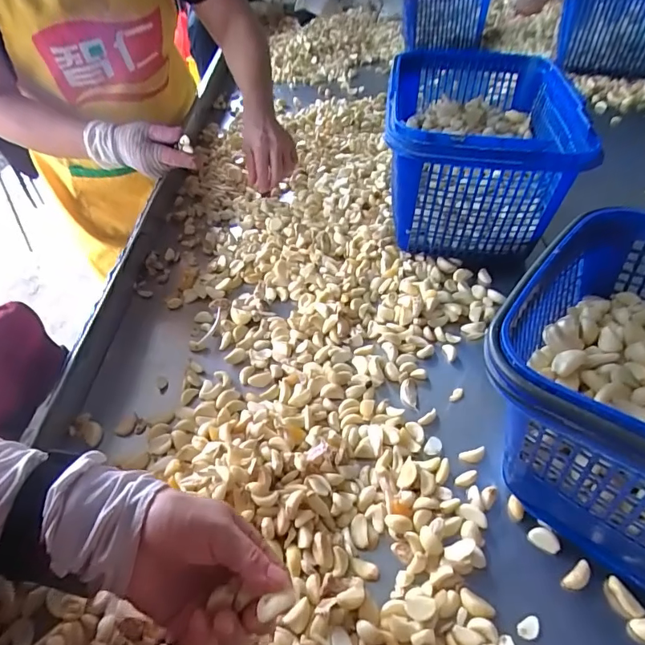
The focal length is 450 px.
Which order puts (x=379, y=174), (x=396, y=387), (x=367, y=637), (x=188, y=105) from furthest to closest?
(x=188, y=105) → (x=379, y=174) → (x=396, y=387) → (x=367, y=637)

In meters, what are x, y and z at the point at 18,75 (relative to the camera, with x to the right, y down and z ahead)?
(-0.484, -0.392, 0.710)

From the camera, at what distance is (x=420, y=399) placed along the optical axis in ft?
1.551

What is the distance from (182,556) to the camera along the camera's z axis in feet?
0.919

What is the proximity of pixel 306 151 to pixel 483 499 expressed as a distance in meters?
0.690

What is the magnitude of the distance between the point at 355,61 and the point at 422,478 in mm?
1102

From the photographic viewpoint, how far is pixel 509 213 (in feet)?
1.699

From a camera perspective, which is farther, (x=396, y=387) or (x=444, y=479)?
(x=396, y=387)

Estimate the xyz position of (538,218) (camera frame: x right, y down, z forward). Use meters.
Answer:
(0.253, -0.122, 0.523)

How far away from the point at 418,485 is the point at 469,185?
321 mm

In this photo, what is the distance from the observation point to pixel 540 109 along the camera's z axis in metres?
0.646

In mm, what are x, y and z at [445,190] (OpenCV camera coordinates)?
(140, -150, 509)

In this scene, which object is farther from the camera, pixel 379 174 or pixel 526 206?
pixel 379 174

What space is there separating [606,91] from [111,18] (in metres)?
0.930

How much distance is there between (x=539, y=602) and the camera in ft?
1.111

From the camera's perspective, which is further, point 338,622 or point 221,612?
point 338,622

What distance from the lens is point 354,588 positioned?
0.342 metres

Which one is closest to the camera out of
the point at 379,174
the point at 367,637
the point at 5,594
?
the point at 367,637

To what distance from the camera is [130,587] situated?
0.909ft

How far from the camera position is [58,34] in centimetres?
67.6

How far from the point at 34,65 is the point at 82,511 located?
2.431ft

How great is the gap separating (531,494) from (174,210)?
678 millimetres

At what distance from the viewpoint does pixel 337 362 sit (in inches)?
19.94
